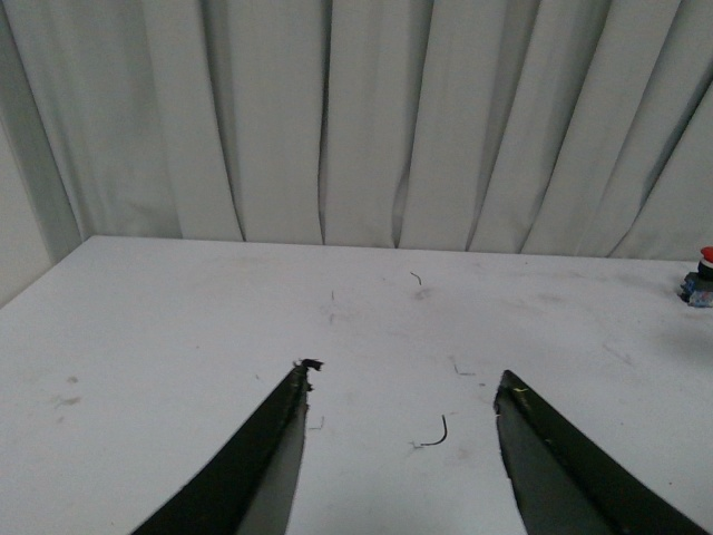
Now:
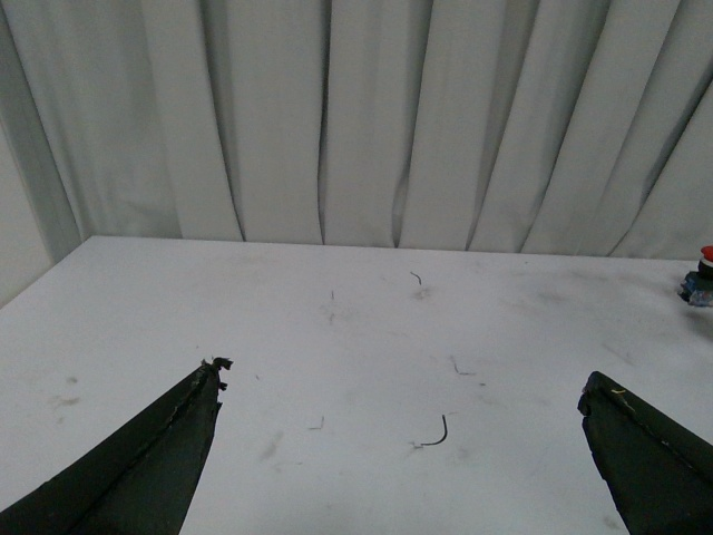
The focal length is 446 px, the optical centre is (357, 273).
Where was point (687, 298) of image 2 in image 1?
[687, 298]
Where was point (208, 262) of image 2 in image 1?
[209, 262]
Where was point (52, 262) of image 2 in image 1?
[53, 262]
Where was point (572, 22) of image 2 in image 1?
[572, 24]
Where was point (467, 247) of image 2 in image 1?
[467, 248]
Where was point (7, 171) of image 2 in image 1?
[7, 170]
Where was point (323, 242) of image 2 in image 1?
[323, 242]
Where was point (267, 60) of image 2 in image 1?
[268, 61]
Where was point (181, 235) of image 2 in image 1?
[181, 235]
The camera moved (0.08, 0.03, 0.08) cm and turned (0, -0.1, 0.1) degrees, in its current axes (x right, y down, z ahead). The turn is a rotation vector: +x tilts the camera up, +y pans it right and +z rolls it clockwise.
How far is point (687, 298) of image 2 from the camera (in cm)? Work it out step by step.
In image 1: (687, 298)
Lens distortion: small
Without the rotation = (687, 298) rotated by (0, 0.1, -0.1) degrees = (688, 297)
Shift in x = 688 - 687 = 1 px, too small to triangulate
Depth by eye ≈ 59.1 cm
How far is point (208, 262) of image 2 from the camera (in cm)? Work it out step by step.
In image 1: (209, 262)
Lens distortion: small
Without the rotation = (209, 262) rotated by (0, 0.1, -0.1) degrees = (210, 262)
Shift in x = 210 - 208 = 2 px, too small to triangulate
Depth by eye ≈ 63.3 cm
